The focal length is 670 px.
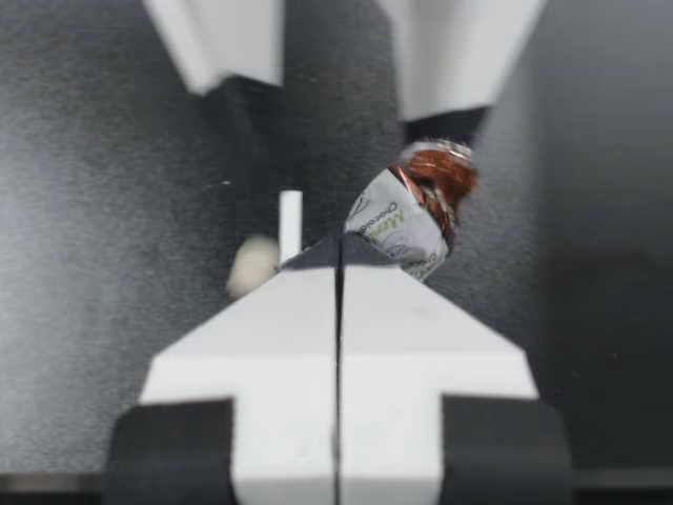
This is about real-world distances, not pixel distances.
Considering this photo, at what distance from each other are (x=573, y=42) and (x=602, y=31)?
0.068 ft

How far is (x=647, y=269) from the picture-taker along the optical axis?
1.112 feet

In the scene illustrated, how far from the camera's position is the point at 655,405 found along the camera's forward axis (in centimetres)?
32.1

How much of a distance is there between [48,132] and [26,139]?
0.034ft

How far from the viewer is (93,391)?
0.29 metres

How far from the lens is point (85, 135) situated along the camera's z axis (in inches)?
12.59

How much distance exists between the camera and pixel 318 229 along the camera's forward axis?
32.1cm

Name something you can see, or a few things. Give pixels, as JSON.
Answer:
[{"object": "candy", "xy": [405, 216]}]

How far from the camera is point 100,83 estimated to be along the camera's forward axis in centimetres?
32.9

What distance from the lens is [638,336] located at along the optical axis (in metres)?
0.33

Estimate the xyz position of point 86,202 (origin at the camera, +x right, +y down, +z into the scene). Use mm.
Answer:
(-114, -28, 311)

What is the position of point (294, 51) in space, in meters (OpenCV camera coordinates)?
(-0.020, -0.110, 0.348)

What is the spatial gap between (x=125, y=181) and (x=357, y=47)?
139 millimetres

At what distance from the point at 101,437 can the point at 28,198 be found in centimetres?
11.4

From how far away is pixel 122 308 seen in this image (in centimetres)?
29.9
